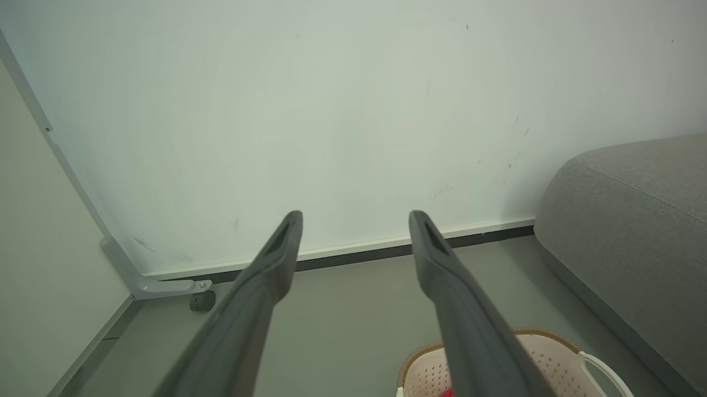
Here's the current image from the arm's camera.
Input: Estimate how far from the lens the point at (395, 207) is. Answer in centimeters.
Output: Close to 73.9 centimeters.
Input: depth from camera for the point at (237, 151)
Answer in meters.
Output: About 0.622 meters.
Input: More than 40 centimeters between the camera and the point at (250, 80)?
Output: yes
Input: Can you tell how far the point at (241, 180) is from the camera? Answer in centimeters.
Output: Its depth is about 65.7 centimeters.
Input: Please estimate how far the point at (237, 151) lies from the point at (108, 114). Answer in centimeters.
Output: Estimated: 28.0 centimeters.
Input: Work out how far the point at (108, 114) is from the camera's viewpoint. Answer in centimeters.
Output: Maybe 55.3 centimeters.
